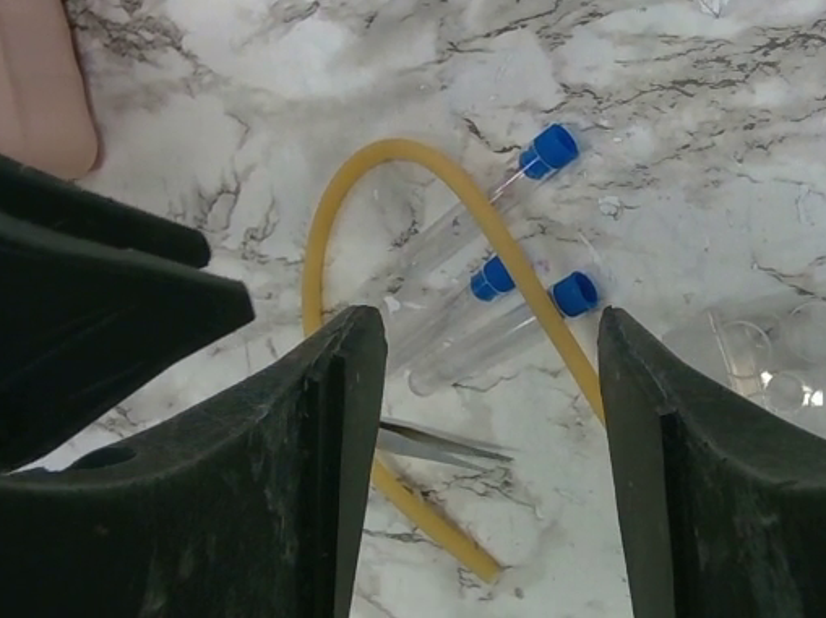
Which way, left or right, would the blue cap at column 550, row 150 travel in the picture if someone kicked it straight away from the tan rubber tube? right
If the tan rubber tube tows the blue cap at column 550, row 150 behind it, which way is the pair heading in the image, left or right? left
